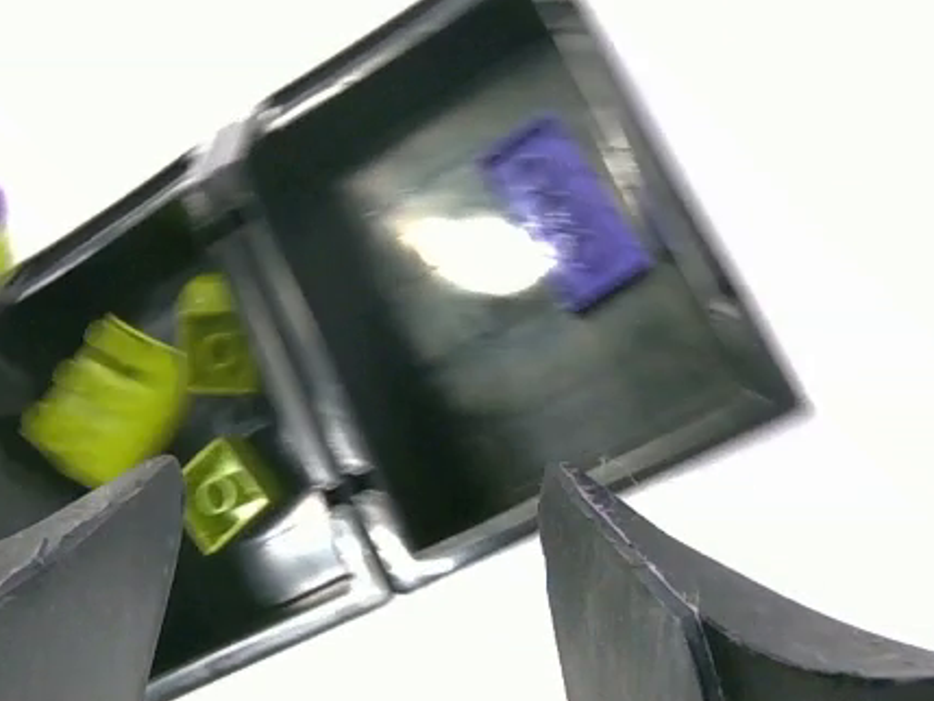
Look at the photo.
Question: State whether the purple lego located at (x=536, y=168) lies to the right or left of the block located at (x=112, y=408) as seen in the image.
Answer: right

Question: Moving the yellow-green lego located at (x=212, y=338) toward the purple lego located at (x=536, y=168): is that a move to the left or to the right in this view?
Answer: right

Question: Tell me whether the purple lego located at (x=536, y=168) needs to go down or up in the image to reach the block located at (x=112, y=408).
Answer: down

Question: is the purple lego located at (x=536, y=168) down or up from the yellow-green lego located at (x=212, y=338) in the frame
Answer: up

